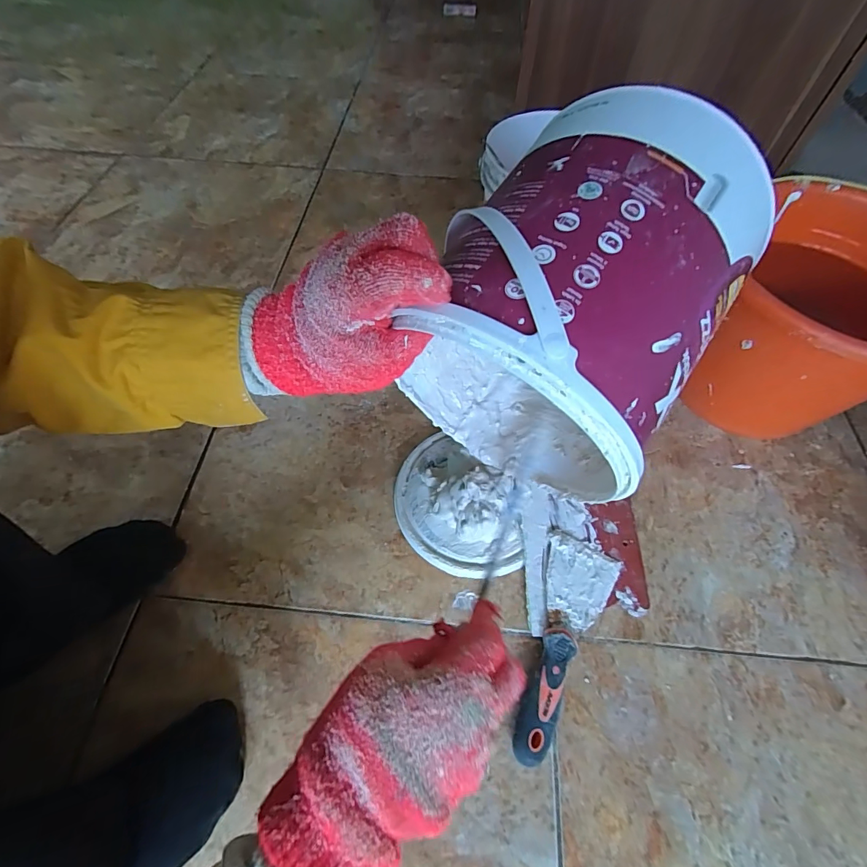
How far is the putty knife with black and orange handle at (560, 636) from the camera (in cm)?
40.1
